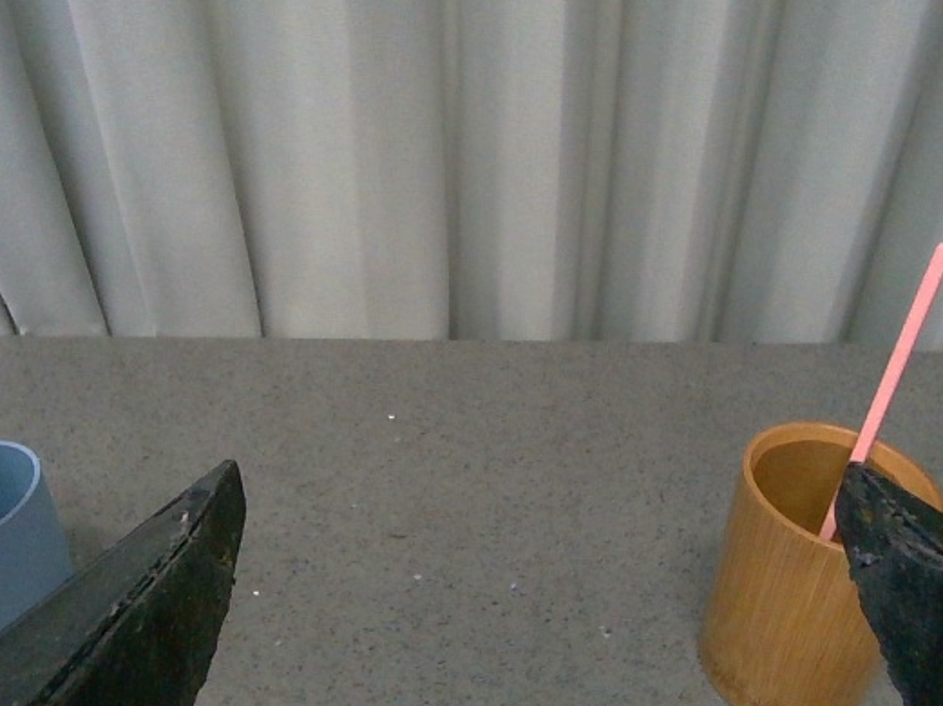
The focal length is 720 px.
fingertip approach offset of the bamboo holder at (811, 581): 12.4 cm.
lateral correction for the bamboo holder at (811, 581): Right.
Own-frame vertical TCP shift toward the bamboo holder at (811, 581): Down.
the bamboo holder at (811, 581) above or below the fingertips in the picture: Below.
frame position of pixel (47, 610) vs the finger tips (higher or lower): Lower.
